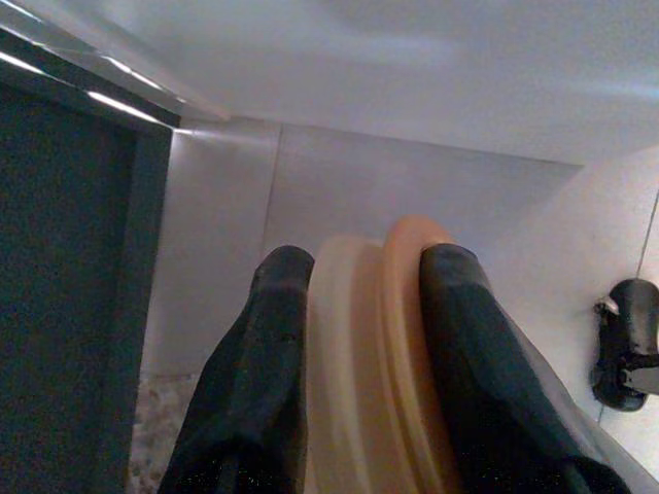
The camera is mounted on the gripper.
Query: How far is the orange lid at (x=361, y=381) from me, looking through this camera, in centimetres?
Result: 6.9 cm
